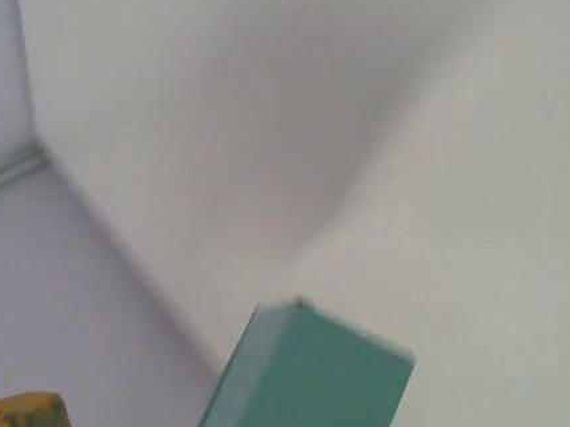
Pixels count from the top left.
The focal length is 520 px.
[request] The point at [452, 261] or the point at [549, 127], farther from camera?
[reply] The point at [452, 261]
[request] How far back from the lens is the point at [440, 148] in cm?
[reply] 23.7cm
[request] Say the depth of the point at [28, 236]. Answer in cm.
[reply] 79.4cm
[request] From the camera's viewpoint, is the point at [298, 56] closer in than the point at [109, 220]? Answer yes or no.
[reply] Yes
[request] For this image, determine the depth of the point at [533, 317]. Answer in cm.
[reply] 24.9cm
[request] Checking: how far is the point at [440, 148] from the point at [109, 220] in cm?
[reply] 60.8cm
